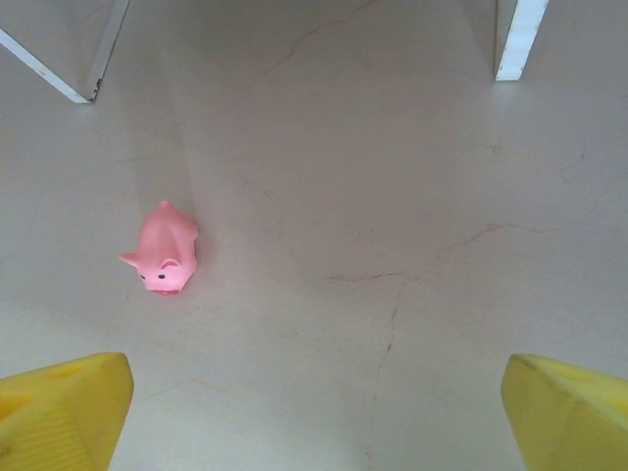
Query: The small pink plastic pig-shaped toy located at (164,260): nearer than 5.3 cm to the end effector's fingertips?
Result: No
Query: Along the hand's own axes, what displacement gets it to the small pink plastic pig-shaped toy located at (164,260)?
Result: Left: 7.8 cm, down: 2.8 cm and forward: 10.1 cm
